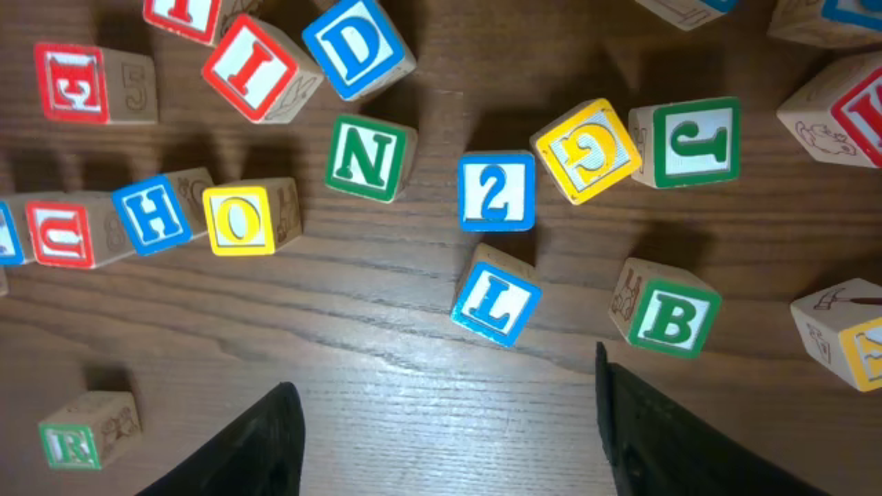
### What side-to-side motion aligns the claw with the green-faced block at (372, 153)? [cm]
Relative to the jaws, the side-to-side position of the green-faced block at (372, 153) is 2.6 cm to the left.

### What side-to-side motion aligns the claw with the yellow block at (237, 204)? [cm]
Relative to the jaws, the side-to-side position of the yellow block at (237, 204) is 8.5 cm to the left.

### How much up or down, in end-effector terms, separates the jaws' aim from the yellow block at (237, 204)? [cm]
The gripper-frame vertical offset from the gripper line to the yellow block at (237, 204) comes out to 0.9 cm up.

